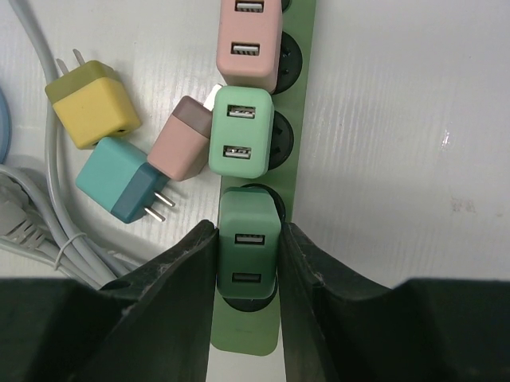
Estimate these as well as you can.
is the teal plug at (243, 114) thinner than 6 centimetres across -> yes
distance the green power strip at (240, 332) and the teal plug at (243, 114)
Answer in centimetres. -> roughly 13.8 centimetres
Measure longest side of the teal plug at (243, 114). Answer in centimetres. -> roughly 3.9 centimetres
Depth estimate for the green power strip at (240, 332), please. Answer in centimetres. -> roughly 19.9 centimetres
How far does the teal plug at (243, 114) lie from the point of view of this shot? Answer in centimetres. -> roughly 14.0 centimetres
